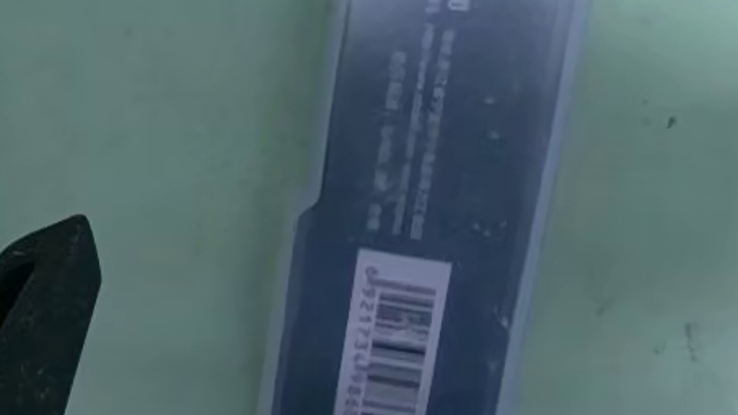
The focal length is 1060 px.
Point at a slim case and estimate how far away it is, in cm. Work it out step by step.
Position in the image: (440, 134)
Endpoints: (329, 97), (558, 129)
Size in pixels = sqrt((558 - 329)^2 + (129 - 97)^2) = 231 px
True size ≈ 3.1 cm
Depth = focal length * true size / size in pixels = 1060 * 3.1 / 231 = 14.2 cm
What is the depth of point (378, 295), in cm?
14.9
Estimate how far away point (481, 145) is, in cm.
14.3
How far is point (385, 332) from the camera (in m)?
0.150
